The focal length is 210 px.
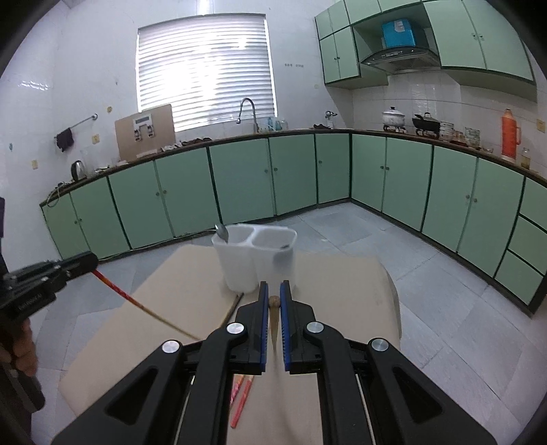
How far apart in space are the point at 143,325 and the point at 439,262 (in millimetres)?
1608

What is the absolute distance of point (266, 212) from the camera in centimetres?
184.6

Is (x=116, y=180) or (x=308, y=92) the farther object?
(x=308, y=92)

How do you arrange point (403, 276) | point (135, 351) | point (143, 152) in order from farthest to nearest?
point (143, 152)
point (403, 276)
point (135, 351)

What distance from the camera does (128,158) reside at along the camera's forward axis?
1.406 m

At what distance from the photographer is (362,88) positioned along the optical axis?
1.991 m

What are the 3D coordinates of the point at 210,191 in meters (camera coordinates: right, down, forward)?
(-0.508, -0.330, 1.612)

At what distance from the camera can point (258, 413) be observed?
0.645 feet

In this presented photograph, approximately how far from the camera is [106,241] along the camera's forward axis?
4.653 ft

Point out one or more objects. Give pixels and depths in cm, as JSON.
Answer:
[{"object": "spoon", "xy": [222, 233], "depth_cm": 40.0}]

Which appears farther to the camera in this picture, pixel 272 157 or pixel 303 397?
pixel 272 157

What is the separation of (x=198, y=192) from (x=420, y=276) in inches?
67.01

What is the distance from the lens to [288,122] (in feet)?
6.941

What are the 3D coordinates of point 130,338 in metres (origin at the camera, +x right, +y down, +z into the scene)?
(-0.280, 0.206, 0.303)

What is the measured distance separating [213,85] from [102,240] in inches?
71.92

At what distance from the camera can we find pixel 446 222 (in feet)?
3.634

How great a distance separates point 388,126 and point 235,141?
140.1cm

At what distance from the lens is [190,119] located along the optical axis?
1.760 metres
